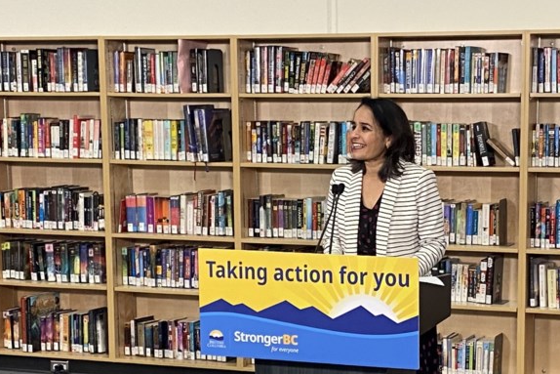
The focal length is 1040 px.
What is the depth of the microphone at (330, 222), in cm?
398.8
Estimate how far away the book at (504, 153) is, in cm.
619.1
